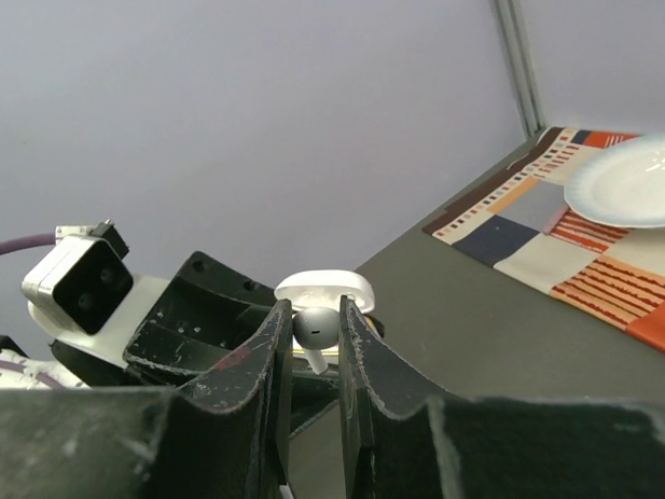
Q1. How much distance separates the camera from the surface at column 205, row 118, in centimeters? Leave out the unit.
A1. 60.6

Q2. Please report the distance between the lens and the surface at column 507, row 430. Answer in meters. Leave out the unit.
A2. 0.032

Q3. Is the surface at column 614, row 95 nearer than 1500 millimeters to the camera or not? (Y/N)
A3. Y

